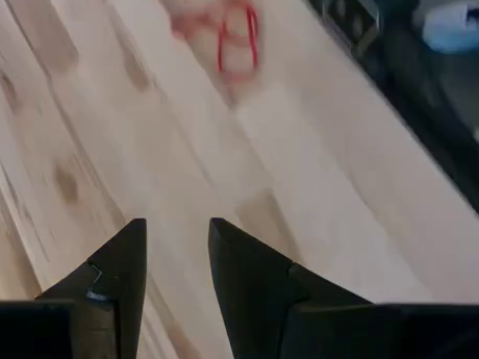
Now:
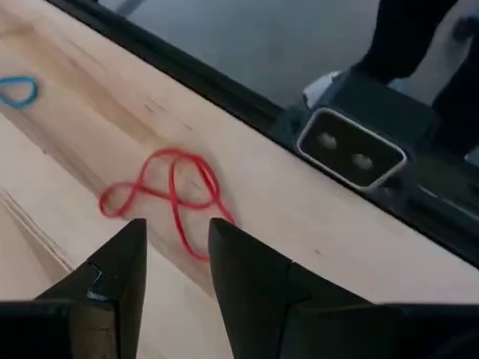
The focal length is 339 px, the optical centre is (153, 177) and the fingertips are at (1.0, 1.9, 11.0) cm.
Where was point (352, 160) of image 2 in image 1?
[353, 24]
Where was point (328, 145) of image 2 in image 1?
[341, 11]
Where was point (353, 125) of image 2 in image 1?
out of view
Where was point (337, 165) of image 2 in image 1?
[343, 29]
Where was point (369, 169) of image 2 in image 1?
[359, 31]
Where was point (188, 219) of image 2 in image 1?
[228, 50]
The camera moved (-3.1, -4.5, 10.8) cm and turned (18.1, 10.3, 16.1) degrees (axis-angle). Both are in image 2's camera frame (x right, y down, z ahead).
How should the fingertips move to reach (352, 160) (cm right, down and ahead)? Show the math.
In image 1: (353, 24)
Lens distortion: small
With the camera's turn undone = (353, 24) rotated by (-18.1, -10.3, -16.1) degrees = (236, 113)
Disparity in x = 236 − 352 = -116 px
Pixels from centre = 236 − 153 = 83 px
Depth = (focal length × move right − pixels from centre × move ahead) ÷ disparity = (339 × (-3.1) − 83 × 10.8) ÷ (-116) = (-1050.9 − 896.4) ÷ (-116) = -1947.3 ÷ (-116) = 16.8 cm
Right of the camera = (x − centre x) × depth ÷ focal length = (352 − 153) × 16.8 ÷ 339 = 9.9 cm
Down from the camera = (y − centre y) × depth ÷ focal length = (160 − 177) × 16.8 ÷ 339 = -0.8 cm
From the fingertips = (right, down, depth) − fingertips = (9.9, -0.8, 16.8) − (1.0, 1.9, 11.0) = (8.9, -2.7, 5.8) cm
Is that point where the fingertips would close? no
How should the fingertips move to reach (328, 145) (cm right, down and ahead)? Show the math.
In image 1: (341, 11)
Lens distortion: small
With the camera's turn undone = (341, 11) rotated by (-18.1, -10.3, -16.1) degrees = (223, 105)
Disparity in x = 223 − 328 = -105 px
Pixels from centre = 223 − 153 = 70 px
Depth = (focal length × move right − pixels from centre × move ahead) ÷ disparity = (339 × (-3.1) − 70 × 10.8) ÷ (-105) = (-1050.9 − 756) ÷ (-105) = -1806.9 ÷ (-105) = 17.2 cm
Right of the camera = (x − centre x) × depth ÷ focal length = (328 − 153) × 17.2 ÷ 339 = 8.9 cm
Down from the camera = (y − centre y) × depth ÷ focal length = (145 − 177) × 17.2 ÷ 339 = -1.6 cm
From the fingertips = (right, down, depth) − fingertips = (8.9, -1.6, 17.2) − (1.0, 1.9, 11.0) = (7.9, -3.5, 6.2) cm
Is that point where the fingertips would close? no
